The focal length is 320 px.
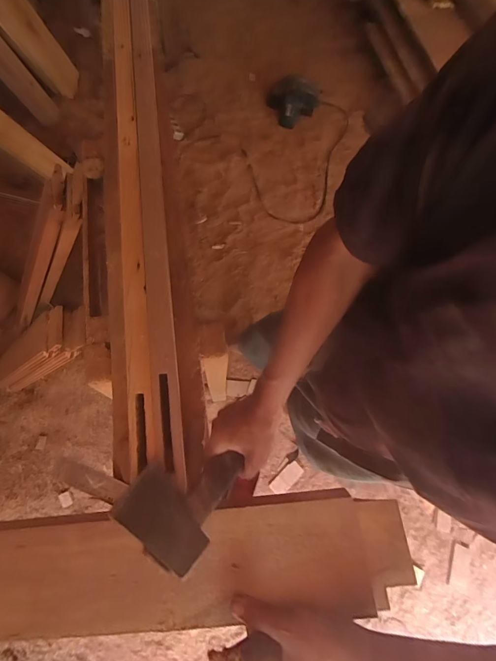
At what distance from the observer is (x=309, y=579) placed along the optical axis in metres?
0.473

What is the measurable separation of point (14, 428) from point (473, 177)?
4.049 ft

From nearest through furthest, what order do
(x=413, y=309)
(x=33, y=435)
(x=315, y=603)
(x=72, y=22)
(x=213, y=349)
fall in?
(x=413, y=309) → (x=315, y=603) → (x=213, y=349) → (x=33, y=435) → (x=72, y=22)

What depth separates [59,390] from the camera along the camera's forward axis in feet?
3.448

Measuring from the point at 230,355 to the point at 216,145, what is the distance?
39.54 inches

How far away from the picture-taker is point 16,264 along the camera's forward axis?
1034mm

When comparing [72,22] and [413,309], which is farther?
[72,22]

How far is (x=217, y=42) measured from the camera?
1.441 meters

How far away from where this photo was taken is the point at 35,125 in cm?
115.0

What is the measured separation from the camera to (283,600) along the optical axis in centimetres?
47.1

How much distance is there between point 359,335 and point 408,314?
0.142 metres

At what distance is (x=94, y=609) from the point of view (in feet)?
1.537

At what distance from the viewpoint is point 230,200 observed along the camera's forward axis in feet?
4.713

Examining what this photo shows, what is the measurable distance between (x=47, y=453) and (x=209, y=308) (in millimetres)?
758

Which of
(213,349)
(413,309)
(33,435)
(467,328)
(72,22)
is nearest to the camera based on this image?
(467,328)

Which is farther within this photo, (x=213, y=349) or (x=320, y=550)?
(x=213, y=349)

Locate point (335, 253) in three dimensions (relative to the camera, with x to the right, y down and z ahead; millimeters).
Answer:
(94, -92, 363)

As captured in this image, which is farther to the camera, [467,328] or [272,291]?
[272,291]

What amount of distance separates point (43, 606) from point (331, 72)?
2.205 meters

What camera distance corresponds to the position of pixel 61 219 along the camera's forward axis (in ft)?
2.164

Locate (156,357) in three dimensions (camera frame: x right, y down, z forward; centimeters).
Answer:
(-14.0, 3.3, 47.7)

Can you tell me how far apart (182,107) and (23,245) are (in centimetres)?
102.7

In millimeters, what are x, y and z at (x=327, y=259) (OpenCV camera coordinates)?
(86, -86, 371)
